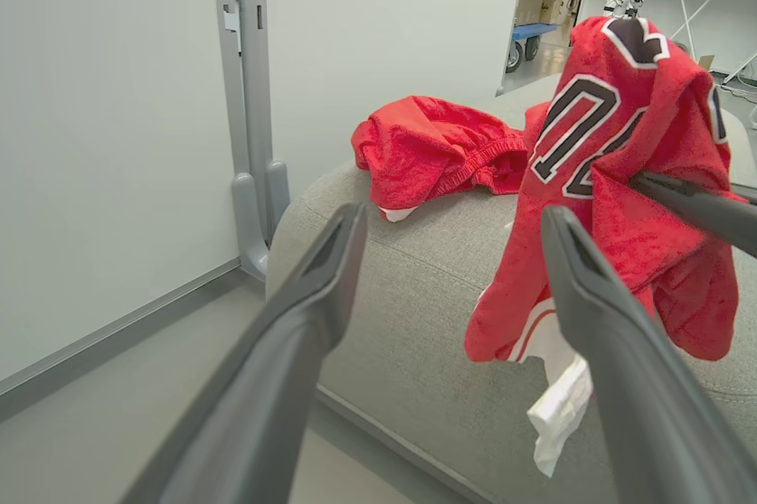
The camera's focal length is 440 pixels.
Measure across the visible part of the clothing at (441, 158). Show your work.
Physical span ~ 10.7 cm
Opposite edges: (427, 97), (449, 193)
Span in the image = sqrt((449 - 427)**2 + (193 - 97)**2) = 98 px
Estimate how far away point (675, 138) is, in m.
0.227
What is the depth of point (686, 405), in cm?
6.1
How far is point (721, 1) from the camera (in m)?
3.207
